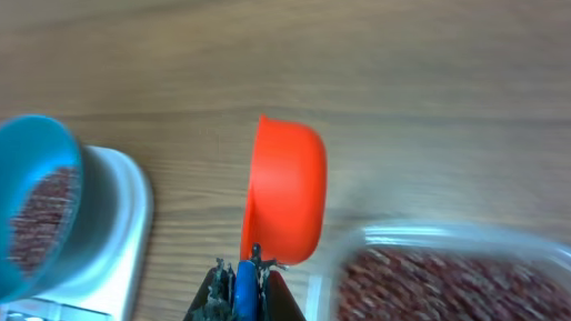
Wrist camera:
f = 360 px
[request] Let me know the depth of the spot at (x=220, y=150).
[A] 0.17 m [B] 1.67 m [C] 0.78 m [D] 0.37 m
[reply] [D] 0.37 m
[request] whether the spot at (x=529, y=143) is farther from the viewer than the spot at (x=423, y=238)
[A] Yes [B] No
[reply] [A] Yes
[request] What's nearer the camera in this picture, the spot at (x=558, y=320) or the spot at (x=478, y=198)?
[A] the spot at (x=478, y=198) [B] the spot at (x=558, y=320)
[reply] [B] the spot at (x=558, y=320)
